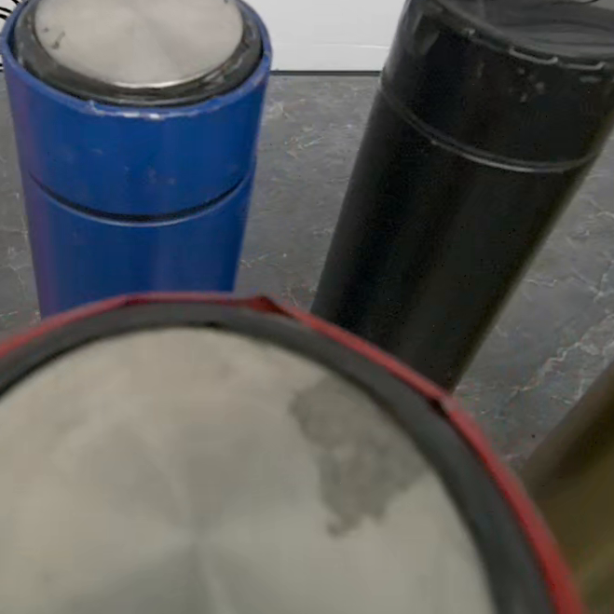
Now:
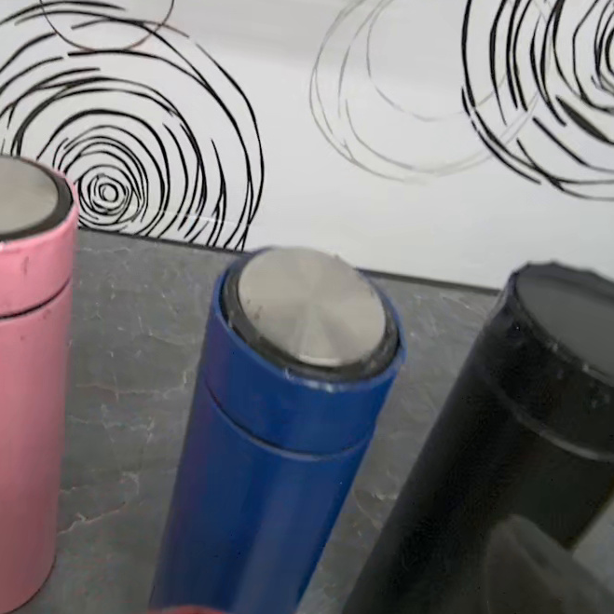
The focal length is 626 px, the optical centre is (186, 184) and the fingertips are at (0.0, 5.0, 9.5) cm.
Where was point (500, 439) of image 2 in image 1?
[420, 180]
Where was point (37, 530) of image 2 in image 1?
out of view
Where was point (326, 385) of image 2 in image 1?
[152, 112]
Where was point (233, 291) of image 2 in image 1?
[27, 21]
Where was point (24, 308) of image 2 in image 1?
out of view
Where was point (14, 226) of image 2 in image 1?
out of view
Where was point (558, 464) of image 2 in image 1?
[487, 195]
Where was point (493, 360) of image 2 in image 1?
[404, 83]
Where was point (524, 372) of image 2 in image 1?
[440, 85]
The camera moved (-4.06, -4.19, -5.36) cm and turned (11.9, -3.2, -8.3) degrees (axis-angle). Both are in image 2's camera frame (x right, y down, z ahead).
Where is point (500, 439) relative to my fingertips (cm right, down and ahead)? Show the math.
In image 1: (420, 180)
Lens distortion: small, but non-square pixels can throw off triangulation
Estimated depth ≈ 22.8 cm
Right of the camera ≈ 11.5 cm
Down from the camera ≈ 8.7 cm
From the fingertips = (right, down, depth) − fingertips = (11.5, 8.7, 22.8) − (0.0, 5.0, 9.5) = (11.5, 3.7, 13.3) cm
Between the fingers? no
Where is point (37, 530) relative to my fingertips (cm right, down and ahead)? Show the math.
In image 1: out of view, so can't triangulate
Estimated depth ≈ 30.0 cm
Right of the camera ≈ -7.1 cm
Down from the camera ≈ 15.5 cm
From the fingertips = (right, down, depth) − fingertips = (-7.1, 15.5, 30.0) − (0.0, 5.0, 9.5) = (-7.1, 10.5, 20.5) cm
Between the fingers? no
